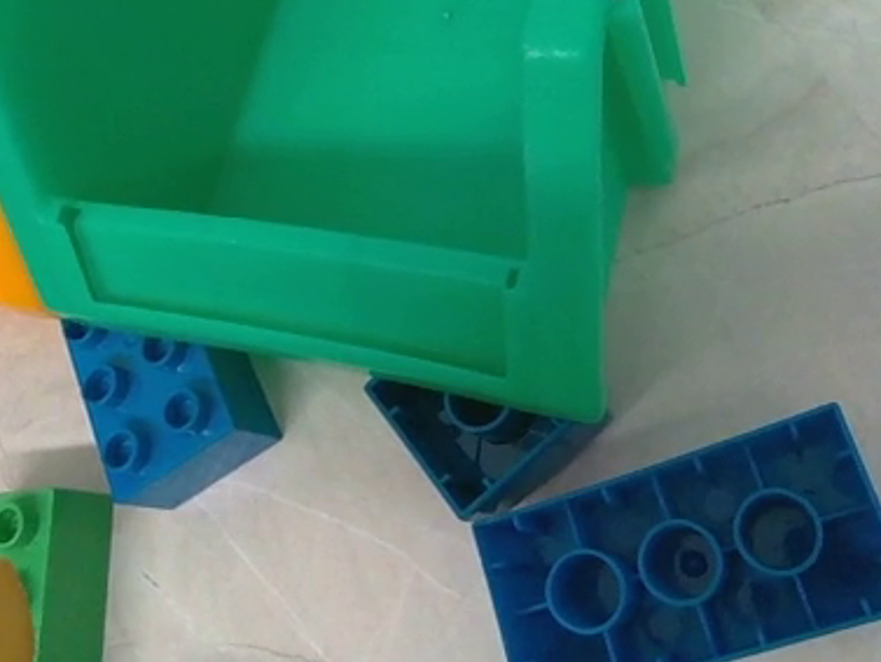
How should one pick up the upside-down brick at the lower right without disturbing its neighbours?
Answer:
It should be gripped firmly by its opposite outer side walls and lifted straight up.
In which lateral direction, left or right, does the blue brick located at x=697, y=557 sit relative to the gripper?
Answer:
right
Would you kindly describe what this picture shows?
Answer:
The picture shows an open green plastic bin on a pale, veined surface, surrounded by blue and green toy building bricks, with part of an orange object at the left edge.
